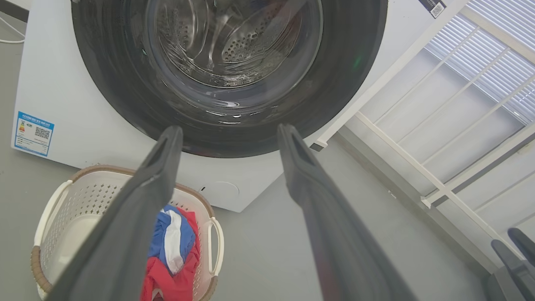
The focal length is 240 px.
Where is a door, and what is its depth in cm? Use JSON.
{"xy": [109, 58], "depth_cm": 39.6}
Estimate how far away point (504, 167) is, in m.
1.577
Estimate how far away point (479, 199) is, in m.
1.688
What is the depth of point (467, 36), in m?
1.554
